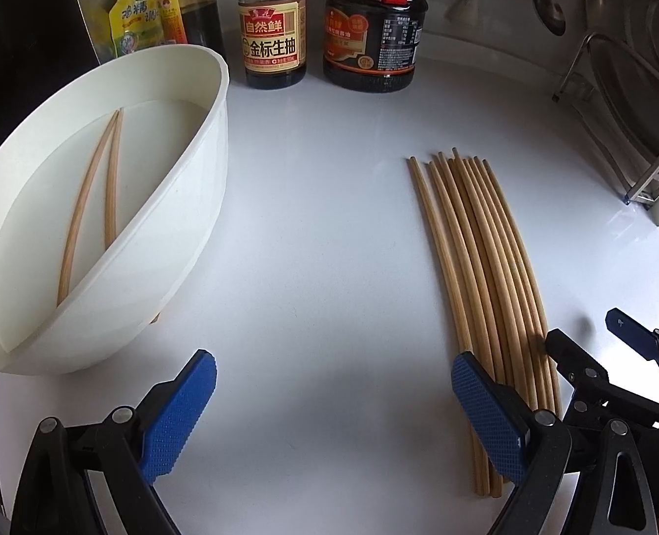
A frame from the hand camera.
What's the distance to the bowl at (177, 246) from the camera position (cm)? I'd say 12.9 cm.
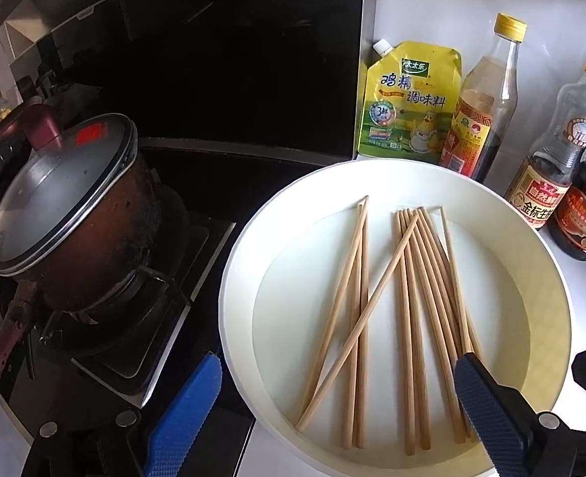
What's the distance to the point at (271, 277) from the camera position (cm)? I'd say 28.6 cm.
